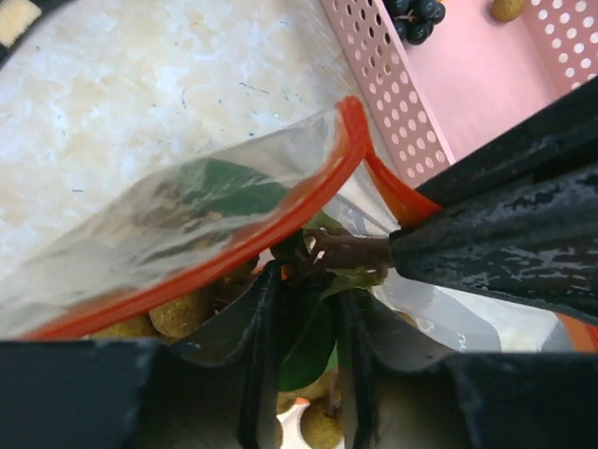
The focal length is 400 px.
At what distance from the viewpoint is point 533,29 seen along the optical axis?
0.37 m

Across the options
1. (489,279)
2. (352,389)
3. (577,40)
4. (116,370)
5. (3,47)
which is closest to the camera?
(116,370)

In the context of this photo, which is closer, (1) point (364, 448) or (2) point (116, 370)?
(2) point (116, 370)

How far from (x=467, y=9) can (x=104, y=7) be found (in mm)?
318

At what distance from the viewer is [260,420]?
9.2 cm

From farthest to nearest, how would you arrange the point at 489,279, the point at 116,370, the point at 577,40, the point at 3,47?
the point at 577,40, the point at 3,47, the point at 489,279, the point at 116,370

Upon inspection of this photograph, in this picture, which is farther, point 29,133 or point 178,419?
point 29,133

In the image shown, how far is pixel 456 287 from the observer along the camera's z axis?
0.07 m

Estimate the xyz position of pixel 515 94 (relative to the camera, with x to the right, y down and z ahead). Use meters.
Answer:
(0.205, -0.123, 0.367)

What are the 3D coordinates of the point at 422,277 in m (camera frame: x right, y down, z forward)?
(0.022, 0.009, 0.070)

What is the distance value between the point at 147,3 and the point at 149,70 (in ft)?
0.18

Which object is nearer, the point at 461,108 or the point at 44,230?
the point at 44,230

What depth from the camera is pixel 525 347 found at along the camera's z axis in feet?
1.11

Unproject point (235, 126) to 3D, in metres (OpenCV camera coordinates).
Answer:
(-0.050, -0.077, 0.312)

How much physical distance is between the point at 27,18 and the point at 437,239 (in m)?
0.33

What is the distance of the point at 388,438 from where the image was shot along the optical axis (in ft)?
0.20

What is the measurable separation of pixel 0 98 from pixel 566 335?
19.34 inches

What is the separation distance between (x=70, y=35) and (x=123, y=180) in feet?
0.38

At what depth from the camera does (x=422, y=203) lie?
0.207ft

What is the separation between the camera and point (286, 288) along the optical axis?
0.434ft

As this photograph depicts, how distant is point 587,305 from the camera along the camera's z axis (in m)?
0.06

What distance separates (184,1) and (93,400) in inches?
13.88

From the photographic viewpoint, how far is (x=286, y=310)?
0.13 m
